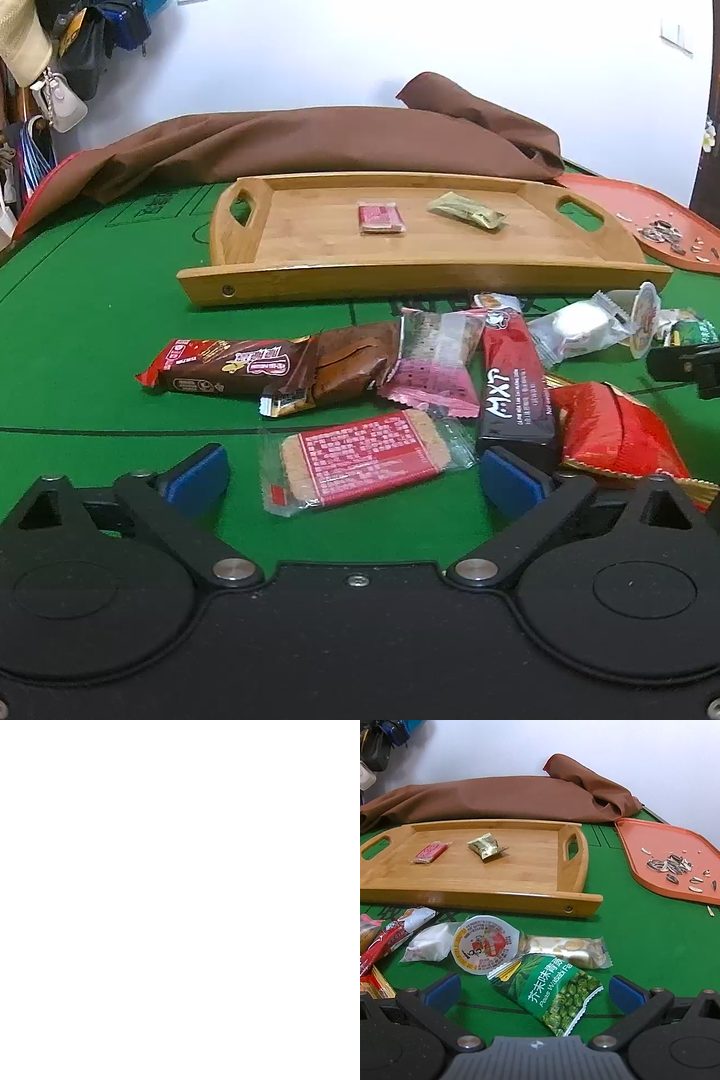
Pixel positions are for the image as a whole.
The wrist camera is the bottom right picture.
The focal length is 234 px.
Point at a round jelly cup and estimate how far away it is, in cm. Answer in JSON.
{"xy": [486, 944], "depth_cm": 17.1}
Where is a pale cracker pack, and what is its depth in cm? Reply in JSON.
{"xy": [571, 949], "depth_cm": 18.2}
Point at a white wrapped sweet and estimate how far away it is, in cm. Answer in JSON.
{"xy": [431, 946], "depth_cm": 16.8}
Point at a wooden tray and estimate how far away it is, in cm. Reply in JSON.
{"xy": [459, 899], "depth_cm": 22.6}
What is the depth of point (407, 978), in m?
0.169
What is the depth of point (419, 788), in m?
0.497
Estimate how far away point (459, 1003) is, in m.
0.157
